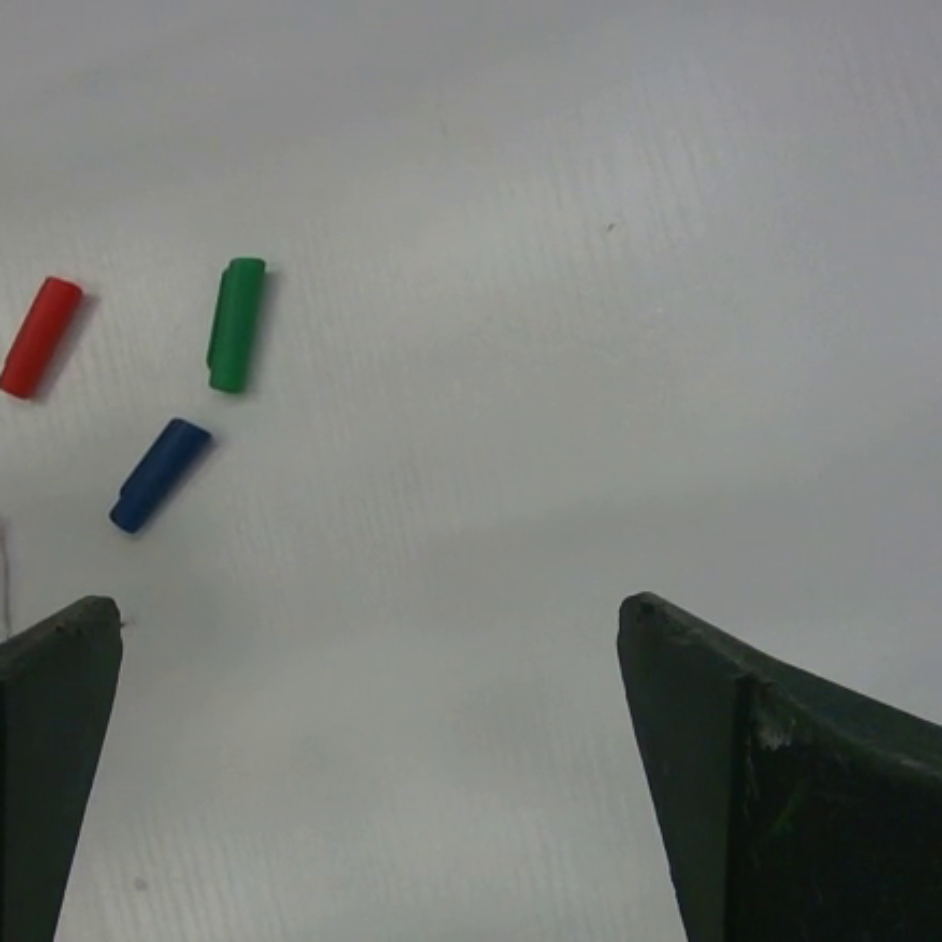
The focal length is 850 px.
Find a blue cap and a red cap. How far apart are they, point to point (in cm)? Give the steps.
Blue cap: pixel (179, 444), depth ≈ 26.7 cm
Red cap: pixel (50, 315), depth ≈ 27.4 cm
Difference in the image plane ≈ 6.1 cm
Depth difference = 27.4 - 26.7 = 0.7 cm
Straight-line distance = √(difference in the image plane² + depth difference²) = √(6.1² + 0.7²) = 6.1 cm
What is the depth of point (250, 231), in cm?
27.2
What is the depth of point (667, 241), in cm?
25.2
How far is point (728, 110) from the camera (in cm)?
24.9
